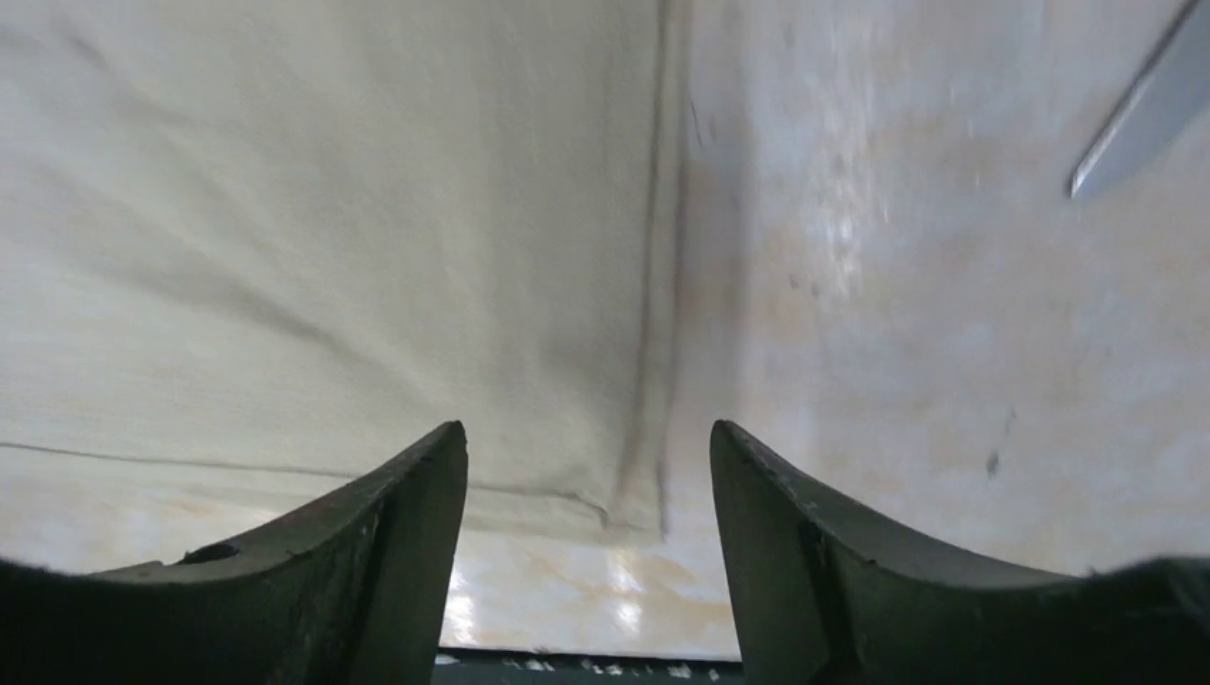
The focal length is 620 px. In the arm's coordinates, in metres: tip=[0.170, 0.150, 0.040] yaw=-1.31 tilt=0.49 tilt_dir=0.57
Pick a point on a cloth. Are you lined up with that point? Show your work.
Cloth: at (338, 193)
Spot straight below the gripper: (606, 382)
Error right in the picture ≈ -0.070 m
Error up in the picture ≈ 0.051 m
Picture right, in the arm's axes = (cos(yaw), sin(yaw)) = (cos(-1.31), sin(-1.31)) = (0.258, -0.966)
Picture up, in the arm's axes = (-sin(yaw), cos(yaw)) = (0.966, 0.258)
Move = error right · picture right + error up · picture up = -0.070 · (0.258, -0.966) + 0.051 · (0.966, 0.258) = (0.031, 0.081) m
Target = tip + move = (0.170, 0.150) + (0.031, 0.081) = (0.201, 0.231) m
Distance to move = √(0.031² + 0.081²) = 0.087 m
Lined up (within 0.02 m)? 0.087 ≥ 0.02, so no
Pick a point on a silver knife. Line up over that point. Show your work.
Silver knife: at (1166, 99)
Spot straight below the gripper: (606, 382)
Error right in the picture ≈ 0.118 m
Error up in the picture ≈ 0.077 m
Picture right, in the arm's axes = (cos(yaw), sin(yaw)) = (cos(-1.31), sin(-1.31)) = (0.258, -0.966)
Picture up, in the arm's axes = (-sin(yaw), cos(yaw)) = (0.966, 0.258)
Move = error right · picture right + error up · picture up = 0.118 · (0.258, -0.966) + 0.077 · (0.966, 0.258) = (0.105, -0.094) m
Target = tip + move = (0.170, 0.150) + (0.105, -0.094) = (0.275, 0.056) m
Distance to move = √(0.105² + (-0.094)²) = 0.141 m
Lined up to begin with (within 0.02 m)? 0.141 ≥ 0.02, so no
